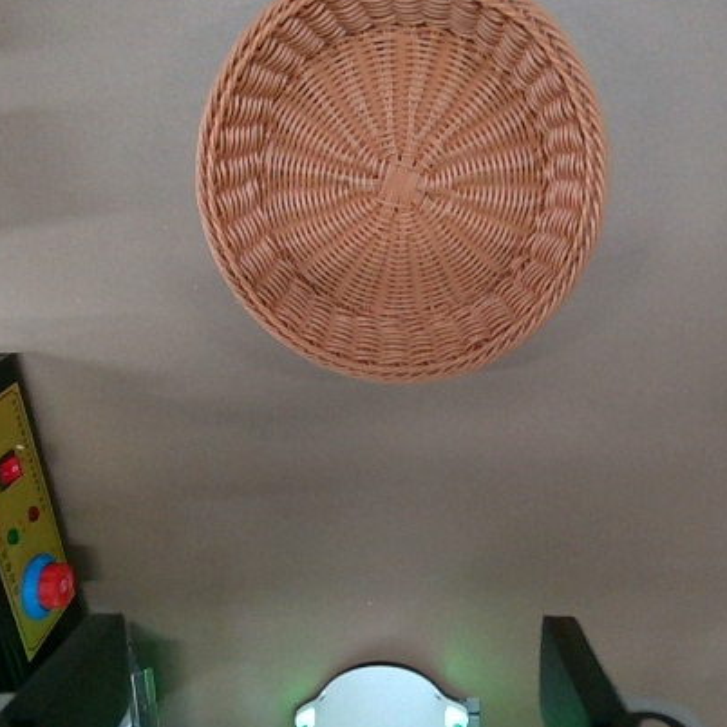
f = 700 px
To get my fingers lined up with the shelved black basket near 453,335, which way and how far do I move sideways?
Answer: I can't find the shelved black basket in this picture.
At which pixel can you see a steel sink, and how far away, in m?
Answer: I'd need a view that shows the steel sink, and this one doesn't.
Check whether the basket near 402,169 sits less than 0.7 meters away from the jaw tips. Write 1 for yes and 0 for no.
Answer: 1
